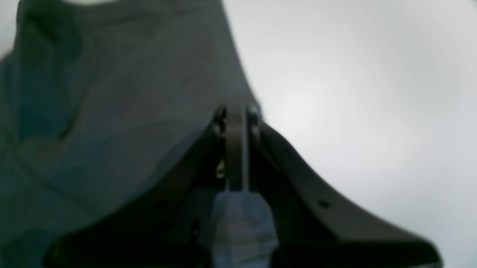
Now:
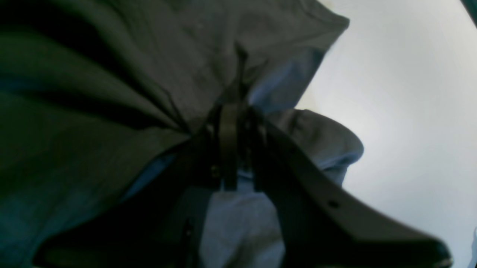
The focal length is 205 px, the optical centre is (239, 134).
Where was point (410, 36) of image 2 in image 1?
[433, 123]
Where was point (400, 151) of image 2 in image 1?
out of view
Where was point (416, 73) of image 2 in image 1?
[452, 173]
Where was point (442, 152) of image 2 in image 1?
out of view
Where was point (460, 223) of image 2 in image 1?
out of view
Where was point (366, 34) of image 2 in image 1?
[356, 152]
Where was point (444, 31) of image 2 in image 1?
out of view
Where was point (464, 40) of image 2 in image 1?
out of view
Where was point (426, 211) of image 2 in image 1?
out of view
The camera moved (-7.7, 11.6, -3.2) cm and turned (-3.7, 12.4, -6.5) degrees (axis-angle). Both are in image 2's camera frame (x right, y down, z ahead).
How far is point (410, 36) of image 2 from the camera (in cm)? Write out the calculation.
In image 1: (433, 123)
Lens distortion: small
With the camera's turn undone = (433, 123) rotated by (3.7, -12.4, 6.5) degrees = (363, 129)
Parallax in y = 129 - 36 = 93 px
Pixels from centre = 129 - 134 = -5 px
Depth = (focal length · move down - pixels from centre · move ahead) / parallax = (205 · 11.6 - (-5) · (-3.2)) / 93 = (2378 - 16) / 93 = 2362 / 93 = 25.4 cm
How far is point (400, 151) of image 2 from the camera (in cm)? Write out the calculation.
In image 1: out of view, so can't triangulate
Depth by eye ≈ 22.2 cm
